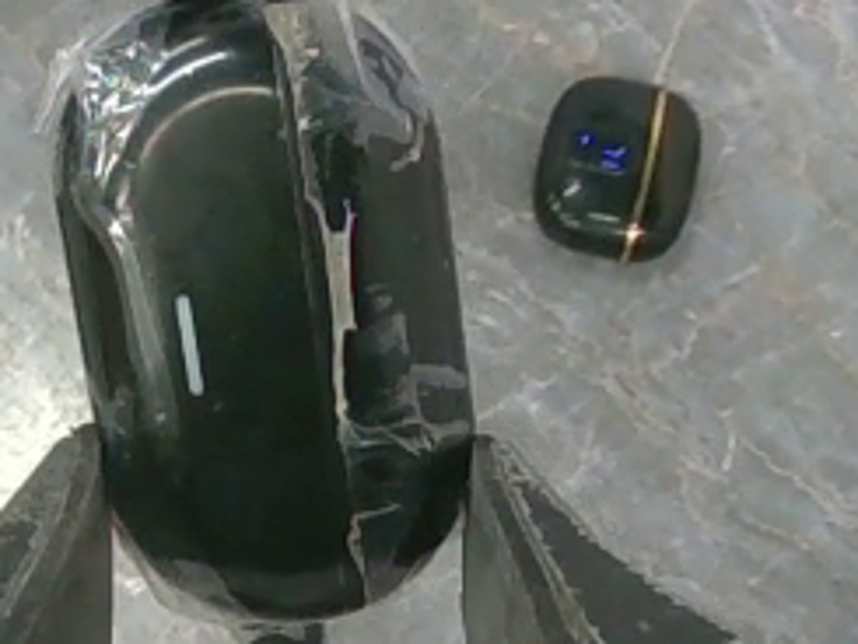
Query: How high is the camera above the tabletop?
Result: Around 381 mm
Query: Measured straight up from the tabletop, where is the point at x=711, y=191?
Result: Around 0 mm
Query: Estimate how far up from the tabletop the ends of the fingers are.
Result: Around 233 mm
